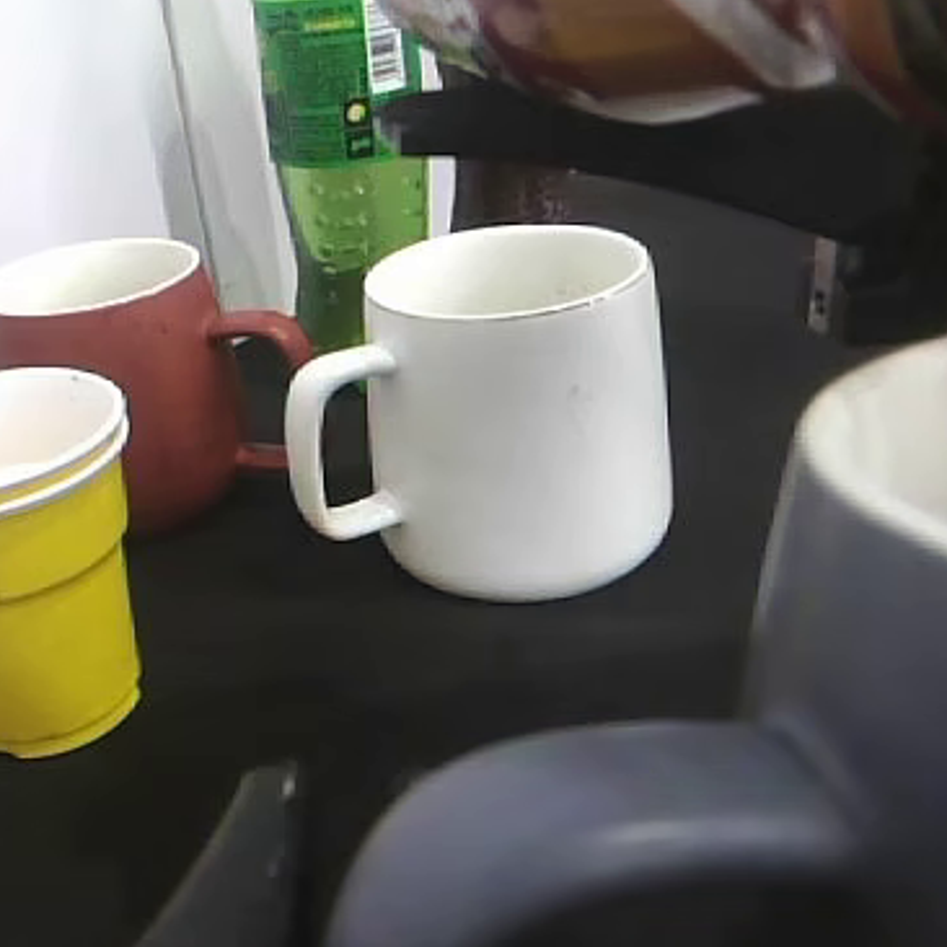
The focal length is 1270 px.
open gripper how much for the white mug seen at (511, 415)?
a: 5.5 centimeters
b: 10.9 centimeters
c: 2.7 centimeters
d: 1.4 centimeters
b: 10.9 centimeters
Find the real distance, not the image one, between the white mug seen at (511, 415) and the brown mug seen at (112, 358).
a: 7.7 centimeters
b: 4.5 centimeters
c: 22.6 centimeters
d: 13.2 centimeters
d: 13.2 centimeters
Pick the nearer of the brown mug seen at (112, 358) and the white mug seen at (511, 415).
a: the white mug
b: the brown mug
a: the white mug
